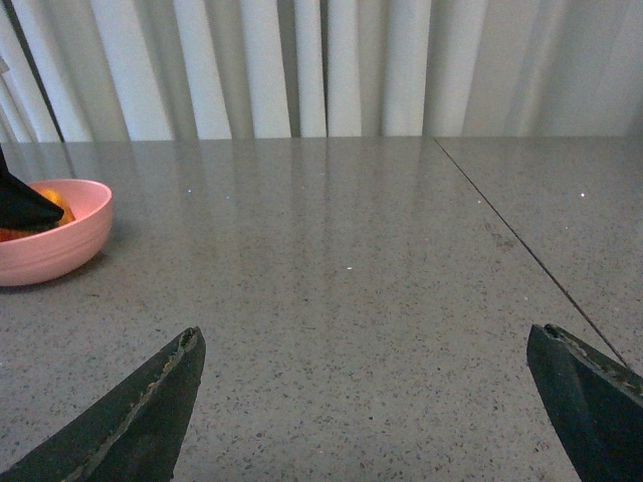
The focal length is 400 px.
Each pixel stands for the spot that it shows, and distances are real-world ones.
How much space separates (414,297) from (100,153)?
0.591 meters

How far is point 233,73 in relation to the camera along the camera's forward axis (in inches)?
27.23

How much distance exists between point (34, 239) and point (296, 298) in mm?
194

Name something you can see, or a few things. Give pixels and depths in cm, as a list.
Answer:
- pale curtain (332, 65): 66.7 cm

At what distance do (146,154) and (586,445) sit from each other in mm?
687

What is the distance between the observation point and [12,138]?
28.74 inches

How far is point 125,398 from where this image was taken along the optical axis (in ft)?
0.236

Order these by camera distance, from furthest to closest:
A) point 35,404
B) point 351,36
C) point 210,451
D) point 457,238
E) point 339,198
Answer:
point 351,36, point 339,198, point 457,238, point 35,404, point 210,451

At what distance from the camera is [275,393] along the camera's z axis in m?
0.236

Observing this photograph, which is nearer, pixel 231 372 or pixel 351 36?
pixel 231 372

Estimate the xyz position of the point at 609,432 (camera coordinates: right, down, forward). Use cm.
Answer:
(5.5, 3.6, 7.6)

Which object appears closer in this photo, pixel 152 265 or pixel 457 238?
pixel 152 265

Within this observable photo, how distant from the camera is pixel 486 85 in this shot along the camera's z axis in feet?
2.274

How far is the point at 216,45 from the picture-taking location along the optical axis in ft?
2.170

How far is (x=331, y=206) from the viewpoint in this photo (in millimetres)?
464

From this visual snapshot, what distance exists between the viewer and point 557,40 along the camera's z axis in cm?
66.6

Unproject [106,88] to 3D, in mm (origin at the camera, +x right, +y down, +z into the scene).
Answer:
(-383, -280, 707)

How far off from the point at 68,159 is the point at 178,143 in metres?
0.172
